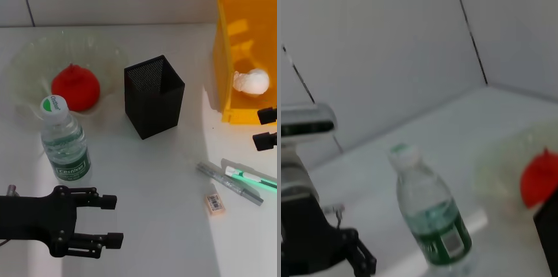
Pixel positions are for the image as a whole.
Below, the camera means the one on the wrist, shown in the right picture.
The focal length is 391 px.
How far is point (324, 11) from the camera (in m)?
0.82
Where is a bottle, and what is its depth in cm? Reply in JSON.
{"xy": [430, 217], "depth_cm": 41.0}
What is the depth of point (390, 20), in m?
0.87
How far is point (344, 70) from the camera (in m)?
0.88
